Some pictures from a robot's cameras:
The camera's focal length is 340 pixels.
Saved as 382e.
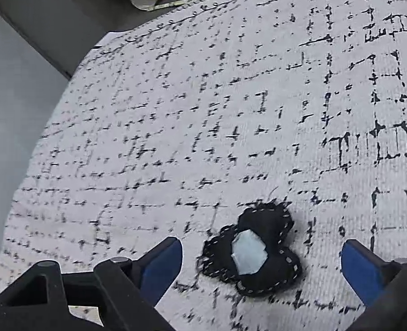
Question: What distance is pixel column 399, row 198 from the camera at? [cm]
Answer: 16.4 centimetres

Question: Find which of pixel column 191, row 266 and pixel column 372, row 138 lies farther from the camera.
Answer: Pixel column 191, row 266

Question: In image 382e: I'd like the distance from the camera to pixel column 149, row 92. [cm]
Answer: 39.3 centimetres

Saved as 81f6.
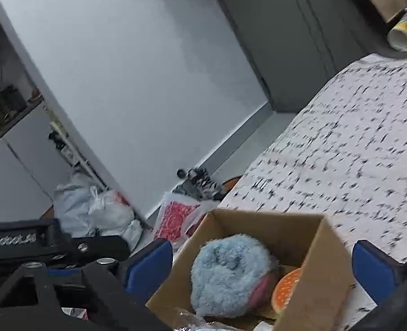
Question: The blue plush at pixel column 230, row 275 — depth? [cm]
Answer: 32.4 centimetres

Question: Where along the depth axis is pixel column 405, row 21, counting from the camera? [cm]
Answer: 69.7 centimetres

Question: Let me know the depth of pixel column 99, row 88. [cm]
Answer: 131.8 centimetres

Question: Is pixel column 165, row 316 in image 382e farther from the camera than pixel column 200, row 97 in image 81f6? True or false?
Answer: False

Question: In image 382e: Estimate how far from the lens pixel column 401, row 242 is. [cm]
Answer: 15.2 centimetres

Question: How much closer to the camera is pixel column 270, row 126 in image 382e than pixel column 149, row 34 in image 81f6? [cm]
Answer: 113.5 centimetres

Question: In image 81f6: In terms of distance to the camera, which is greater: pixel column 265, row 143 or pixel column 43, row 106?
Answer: Pixel column 43, row 106

